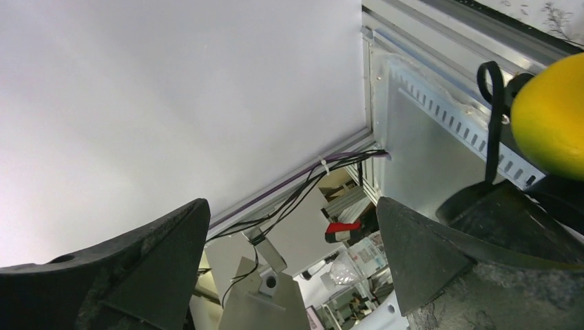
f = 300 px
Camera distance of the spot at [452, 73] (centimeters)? 29.8 cm
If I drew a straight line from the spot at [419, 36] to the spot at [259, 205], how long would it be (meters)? 0.366 m
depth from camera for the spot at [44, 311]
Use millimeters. 55 mm
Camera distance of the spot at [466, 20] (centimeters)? 25.2 cm
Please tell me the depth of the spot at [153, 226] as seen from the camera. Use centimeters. 10.3 cm
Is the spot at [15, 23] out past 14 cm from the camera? Yes
